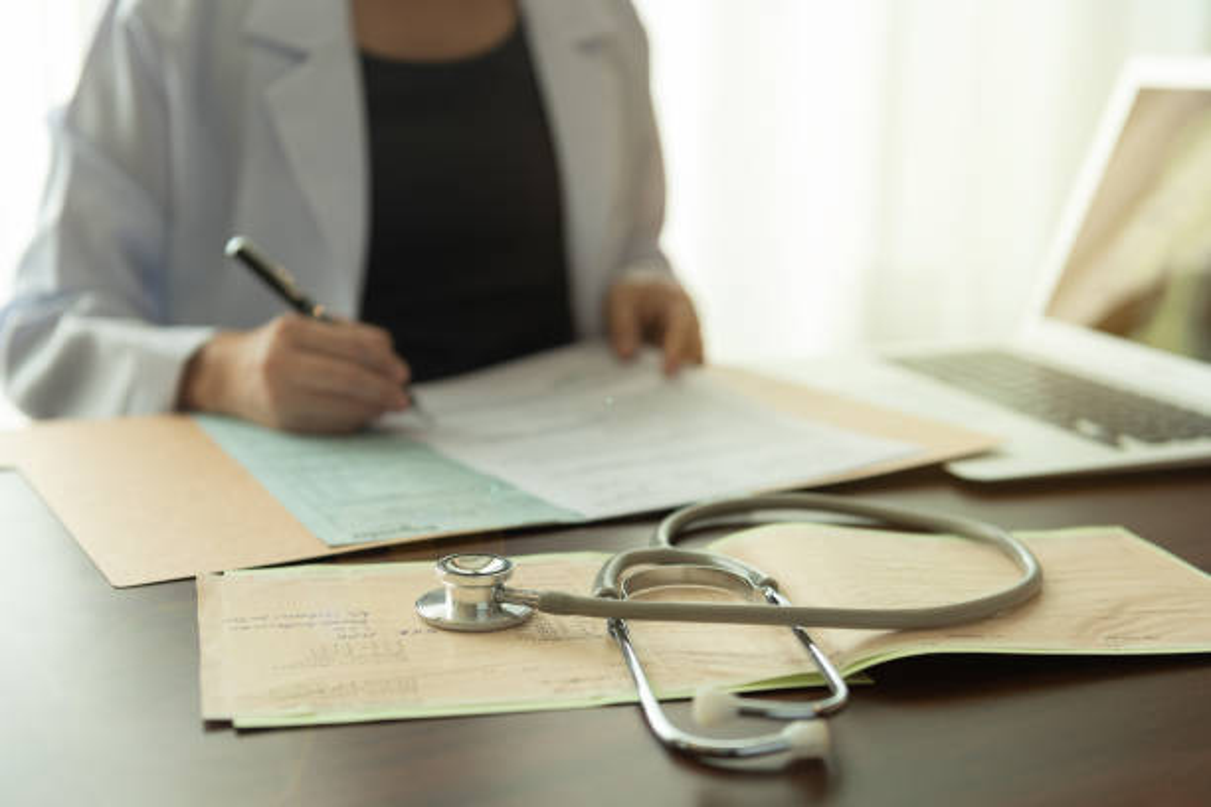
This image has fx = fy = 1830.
Of the surface at x=76, y=556 and the black pen at x=287, y=287, the one nearer the lens is the surface at x=76, y=556.
Between the stethoscope and the black top, the nearer to the camera turns out to be the stethoscope.
Going straight from the surface at x=1091, y=689 to the black top at x=462, y=210 covers 0.69 m.
Between the surface at x=473, y=93 and the surface at x=376, y=578, the one more in the foreground is the surface at x=376, y=578.
In camera coordinates, the stethoscope chest piece has a depth of 0.70 m.
The range from the camera to the surface at x=1091, y=689 is 0.68 m.
